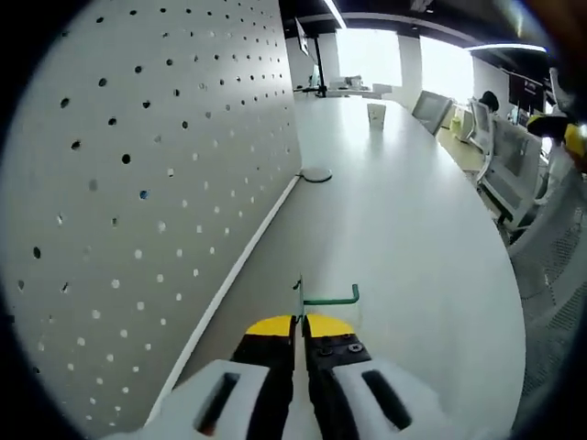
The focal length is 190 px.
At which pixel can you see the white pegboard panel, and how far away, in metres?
[138,183], 0.084 metres

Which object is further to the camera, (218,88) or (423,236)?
(423,236)

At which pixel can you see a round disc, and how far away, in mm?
(317,174), 334 mm

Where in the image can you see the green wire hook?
(326, 302)

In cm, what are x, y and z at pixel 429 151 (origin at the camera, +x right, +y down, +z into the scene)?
(34.4, -18.8, 39.1)

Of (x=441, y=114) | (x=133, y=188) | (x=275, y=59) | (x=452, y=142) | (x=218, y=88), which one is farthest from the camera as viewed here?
(x=452, y=142)

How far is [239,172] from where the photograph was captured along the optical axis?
182 millimetres

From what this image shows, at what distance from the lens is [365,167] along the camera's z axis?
34.5 cm

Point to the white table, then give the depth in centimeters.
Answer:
(404, 212), 23.8 centimeters

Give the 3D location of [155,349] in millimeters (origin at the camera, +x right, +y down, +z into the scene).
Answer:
(-109, 97, 95)

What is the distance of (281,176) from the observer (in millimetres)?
272

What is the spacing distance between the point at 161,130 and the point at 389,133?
0.60 m

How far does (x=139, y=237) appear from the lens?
9.0cm

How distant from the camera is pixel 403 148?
0.41m

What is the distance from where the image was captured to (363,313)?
0.15 m

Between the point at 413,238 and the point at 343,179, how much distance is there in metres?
0.16

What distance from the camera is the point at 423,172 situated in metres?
0.31

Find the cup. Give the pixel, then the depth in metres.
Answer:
(376, 114), 0.536 metres

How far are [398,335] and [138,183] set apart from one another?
21.8cm

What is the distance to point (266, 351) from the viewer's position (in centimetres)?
6.4

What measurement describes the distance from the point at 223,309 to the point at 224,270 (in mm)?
39

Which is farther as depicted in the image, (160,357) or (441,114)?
(441,114)
